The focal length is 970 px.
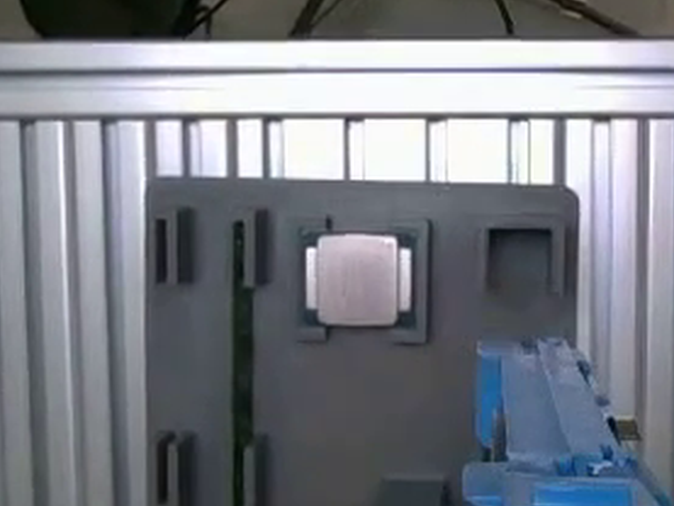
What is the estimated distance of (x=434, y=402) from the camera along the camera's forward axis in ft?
1.507

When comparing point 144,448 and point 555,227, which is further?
point 144,448

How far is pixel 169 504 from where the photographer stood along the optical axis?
46.2 cm

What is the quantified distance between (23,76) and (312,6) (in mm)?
672

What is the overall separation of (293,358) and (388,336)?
4.7 cm

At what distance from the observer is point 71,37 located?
1322 millimetres

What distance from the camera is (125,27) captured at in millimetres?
1309

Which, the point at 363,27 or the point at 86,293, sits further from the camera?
the point at 363,27

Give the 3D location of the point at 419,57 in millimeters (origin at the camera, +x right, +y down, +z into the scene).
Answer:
(40, -93, 461)

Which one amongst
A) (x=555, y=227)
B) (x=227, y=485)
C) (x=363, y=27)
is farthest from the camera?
(x=363, y=27)

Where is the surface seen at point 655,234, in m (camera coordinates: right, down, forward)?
(0.155, -0.009, 0.454)

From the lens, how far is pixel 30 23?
132.8cm

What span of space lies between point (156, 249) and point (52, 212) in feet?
0.225

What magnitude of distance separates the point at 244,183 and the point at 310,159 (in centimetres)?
3.4

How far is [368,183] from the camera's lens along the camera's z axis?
18.20 inches

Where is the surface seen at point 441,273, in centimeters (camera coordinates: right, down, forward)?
(5.0, 1.0, 45.7)

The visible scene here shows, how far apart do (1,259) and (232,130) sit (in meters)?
0.131

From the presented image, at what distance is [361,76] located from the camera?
1.540 ft

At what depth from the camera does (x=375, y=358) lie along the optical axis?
46.3 cm

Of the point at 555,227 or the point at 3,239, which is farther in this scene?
the point at 3,239

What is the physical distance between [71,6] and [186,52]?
35.88 inches

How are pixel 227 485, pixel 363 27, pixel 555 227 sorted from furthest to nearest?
pixel 363 27, pixel 227 485, pixel 555 227

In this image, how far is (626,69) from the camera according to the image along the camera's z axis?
450 millimetres
